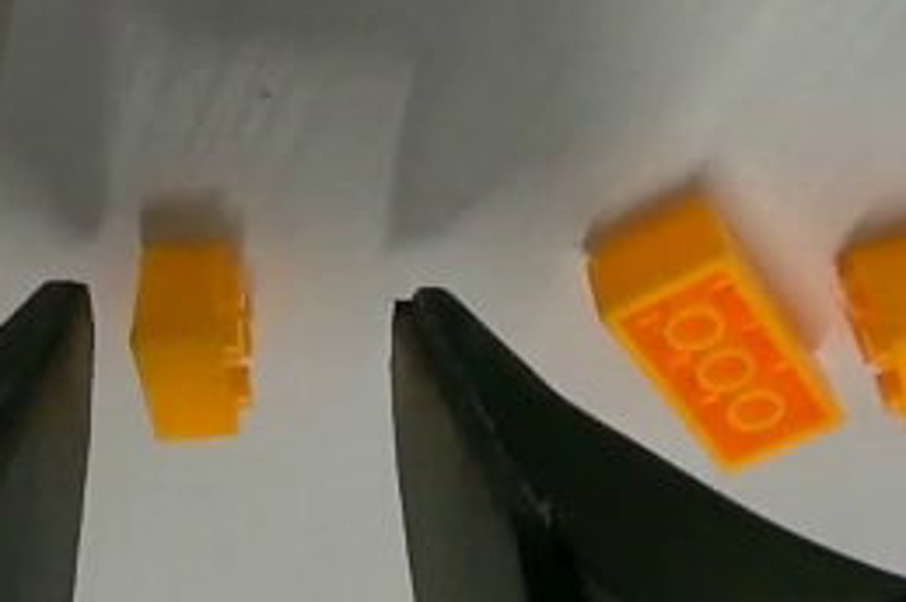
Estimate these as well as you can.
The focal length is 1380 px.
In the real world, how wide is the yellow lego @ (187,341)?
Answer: 0.5 in
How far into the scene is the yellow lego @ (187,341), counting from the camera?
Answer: 5.7 in
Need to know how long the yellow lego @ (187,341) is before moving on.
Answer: 0.8 in
